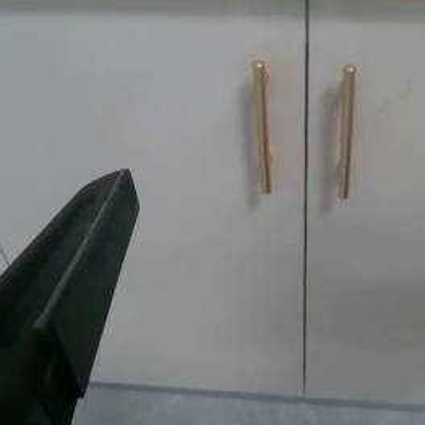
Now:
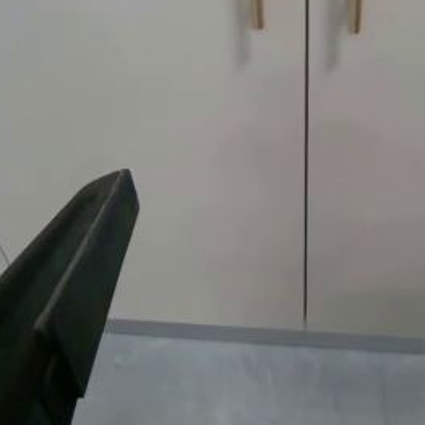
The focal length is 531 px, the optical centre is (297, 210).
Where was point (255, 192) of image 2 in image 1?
[262, 293]
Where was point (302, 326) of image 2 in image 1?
[301, 392]
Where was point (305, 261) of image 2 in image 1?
[304, 343]
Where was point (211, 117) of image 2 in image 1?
[226, 241]
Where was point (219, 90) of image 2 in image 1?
[234, 223]
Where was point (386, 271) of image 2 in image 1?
[374, 352]
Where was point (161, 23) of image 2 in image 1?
[187, 178]
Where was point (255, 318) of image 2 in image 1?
[261, 384]
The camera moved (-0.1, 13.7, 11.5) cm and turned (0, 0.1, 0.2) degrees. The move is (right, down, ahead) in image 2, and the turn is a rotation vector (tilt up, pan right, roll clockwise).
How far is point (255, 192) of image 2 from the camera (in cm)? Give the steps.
Match in image 1: (262, 293)
Lens distortion: small
Without the rotation = (262, 293) rotated by (0, -0.1, -0.2) degrees = (261, 293)
Disparity in y = 293 − 192 = 101 px
Pixels from centre = 293 − 210 = 83 px
Depth = (focal length × move down − pixels from centre × move ahead) ÷ disparity = (531 × 13.7 − 83 × 11.5) ÷ 101 = (7274.7 − 954.5) ÷ 101 = 6320.2 ÷ 101 = 62.6 cm
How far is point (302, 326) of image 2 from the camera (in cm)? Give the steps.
Match in image 1: (301, 392)
Lens distortion: small
Without the rotation = (301, 392) rotated by (0, -0.1, -0.2) degrees = (301, 392)
Disparity in y = 392 − 326 = 66 px
Pixels from centre = 392 − 210 = 182 px
Depth = (focal length × move down − pixels from centre × move ahead) ÷ disparity = (531 × 13.7 − 182 × 11.5) ÷ 66 = (7274.7 − 2093) ÷ 66 = 5181.7 ÷ 66 = 78.5 cm
